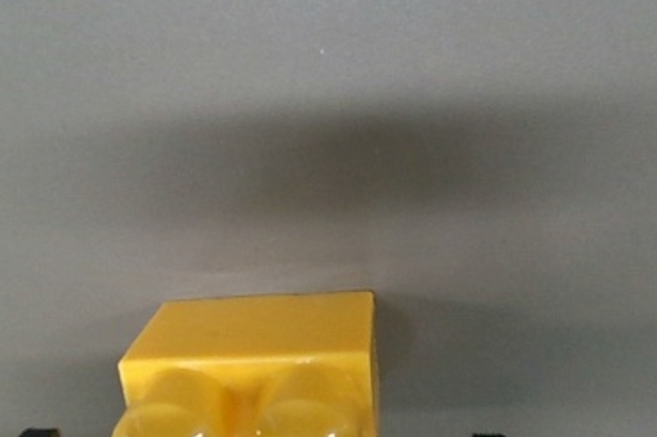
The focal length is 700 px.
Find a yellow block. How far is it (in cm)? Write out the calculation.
Pixel: (260, 382)
Edges: (126, 396), (376, 396)
Apparent size = 376 - 126 = 250 px
True size ~ 6.3 cm
Depth = focal length * true size / apparent size = 700 * 6.3 / 250 = 17.6 cm
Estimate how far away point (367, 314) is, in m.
0.187
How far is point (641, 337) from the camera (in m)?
0.197
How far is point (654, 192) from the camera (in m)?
0.186
